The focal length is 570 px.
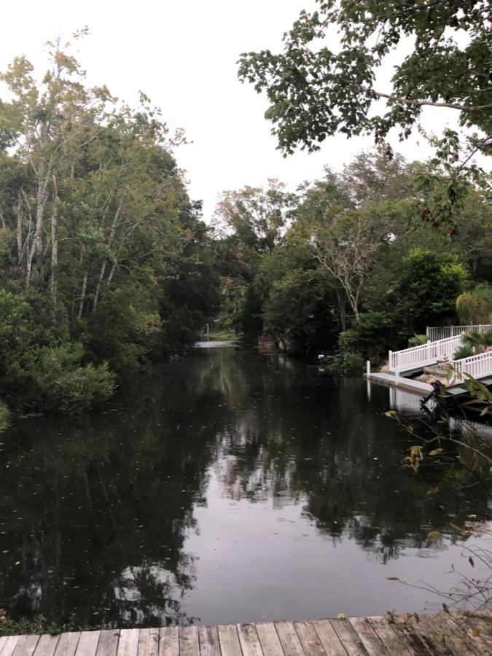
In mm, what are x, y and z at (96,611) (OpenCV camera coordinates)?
(-1353, 2564, 5121)

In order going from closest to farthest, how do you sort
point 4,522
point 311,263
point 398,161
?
point 4,522
point 311,263
point 398,161

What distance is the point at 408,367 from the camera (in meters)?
23.8

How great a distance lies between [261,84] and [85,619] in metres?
6.74

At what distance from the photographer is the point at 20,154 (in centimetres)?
2277

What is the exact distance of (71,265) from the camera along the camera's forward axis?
24359 mm

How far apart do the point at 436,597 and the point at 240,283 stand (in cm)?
5520

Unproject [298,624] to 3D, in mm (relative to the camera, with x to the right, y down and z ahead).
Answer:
(378, 2132, 4070)

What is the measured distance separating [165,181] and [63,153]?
28.5 ft

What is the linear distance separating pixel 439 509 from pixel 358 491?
55.3 inches

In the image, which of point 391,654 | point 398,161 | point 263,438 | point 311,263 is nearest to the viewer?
point 391,654

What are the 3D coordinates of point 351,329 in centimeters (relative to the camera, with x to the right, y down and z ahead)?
(604, 10, 3231)

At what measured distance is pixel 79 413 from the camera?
57.2 feet

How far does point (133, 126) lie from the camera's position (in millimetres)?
25156

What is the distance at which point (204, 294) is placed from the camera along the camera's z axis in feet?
158

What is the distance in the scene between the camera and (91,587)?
18.5 feet

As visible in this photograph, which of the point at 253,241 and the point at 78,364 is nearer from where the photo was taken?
the point at 78,364

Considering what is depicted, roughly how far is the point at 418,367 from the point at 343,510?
55.3 ft

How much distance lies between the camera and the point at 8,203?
24.8 metres

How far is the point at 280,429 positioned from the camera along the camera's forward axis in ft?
47.1

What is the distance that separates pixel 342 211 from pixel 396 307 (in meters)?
10.1

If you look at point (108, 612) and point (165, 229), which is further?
point (165, 229)

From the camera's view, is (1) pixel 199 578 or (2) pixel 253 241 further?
(2) pixel 253 241
